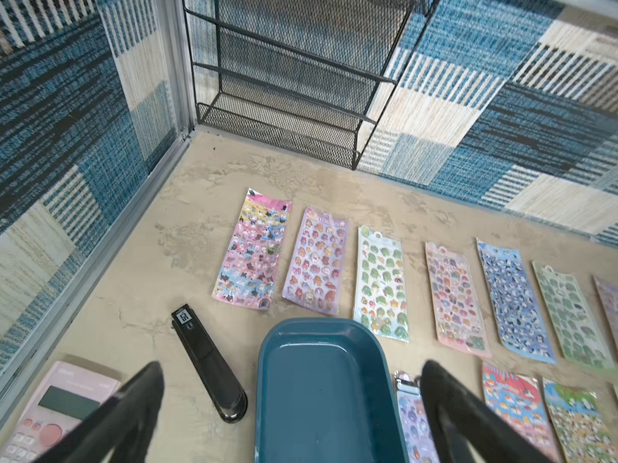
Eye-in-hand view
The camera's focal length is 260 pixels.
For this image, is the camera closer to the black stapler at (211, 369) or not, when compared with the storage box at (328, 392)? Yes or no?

yes

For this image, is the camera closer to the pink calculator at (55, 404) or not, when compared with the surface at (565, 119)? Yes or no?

yes

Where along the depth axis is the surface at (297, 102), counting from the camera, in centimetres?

55.6 centimetres

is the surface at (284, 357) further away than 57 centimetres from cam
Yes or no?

no

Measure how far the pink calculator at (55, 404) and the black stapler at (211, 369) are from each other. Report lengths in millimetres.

177 millimetres

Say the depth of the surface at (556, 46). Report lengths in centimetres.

45.3 centimetres

